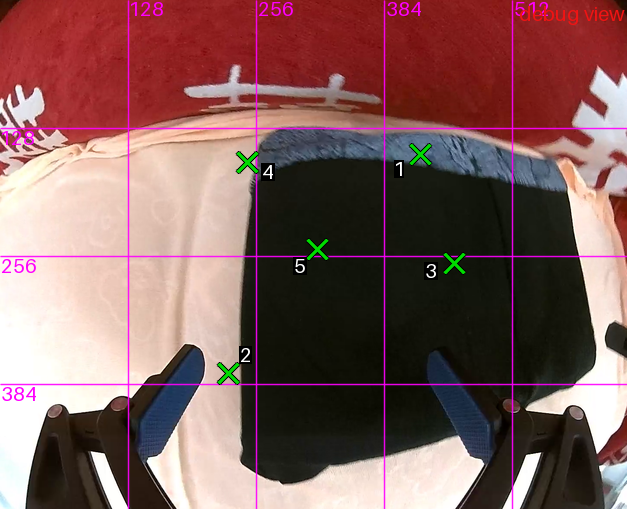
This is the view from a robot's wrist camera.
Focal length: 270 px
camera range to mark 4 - 231 mm
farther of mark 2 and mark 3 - mark 2
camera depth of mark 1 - 146 mm
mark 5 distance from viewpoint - 135 mm
